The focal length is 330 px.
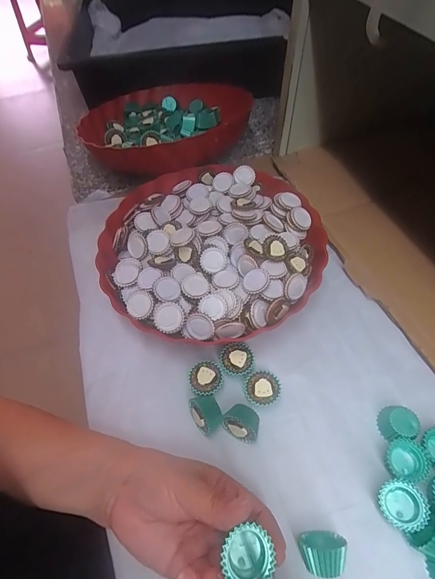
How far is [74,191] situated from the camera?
0.489m

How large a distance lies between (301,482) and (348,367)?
11.2cm

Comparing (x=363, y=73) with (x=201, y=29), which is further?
(x=201, y=29)

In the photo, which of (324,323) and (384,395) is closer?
(384,395)

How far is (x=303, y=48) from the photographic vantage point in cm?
37.5

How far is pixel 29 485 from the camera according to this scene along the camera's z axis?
0.255 metres

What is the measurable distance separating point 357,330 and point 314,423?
0.341 ft

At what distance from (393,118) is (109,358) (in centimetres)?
51.9

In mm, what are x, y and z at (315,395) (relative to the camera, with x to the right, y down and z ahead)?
(92, 101, 310)

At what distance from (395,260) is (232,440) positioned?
283 mm

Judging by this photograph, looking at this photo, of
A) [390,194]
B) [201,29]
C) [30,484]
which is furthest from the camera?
[201,29]

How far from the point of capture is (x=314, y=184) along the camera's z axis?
446 millimetres

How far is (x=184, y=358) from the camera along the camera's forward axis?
315mm

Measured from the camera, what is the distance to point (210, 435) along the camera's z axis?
29.0 cm

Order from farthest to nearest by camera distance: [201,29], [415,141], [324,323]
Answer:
1. [201,29]
2. [415,141]
3. [324,323]

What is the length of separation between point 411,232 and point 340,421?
1.438 feet

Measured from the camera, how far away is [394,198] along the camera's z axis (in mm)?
568

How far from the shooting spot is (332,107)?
0.460 meters

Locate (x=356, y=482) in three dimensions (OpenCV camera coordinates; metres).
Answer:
(0.114, 0.159, 0.269)

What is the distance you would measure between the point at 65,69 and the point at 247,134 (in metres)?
0.353

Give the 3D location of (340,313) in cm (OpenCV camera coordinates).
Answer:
(13.0, 2.5, 34.5)

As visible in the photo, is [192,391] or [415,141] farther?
[415,141]

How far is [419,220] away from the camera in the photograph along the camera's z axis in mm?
575
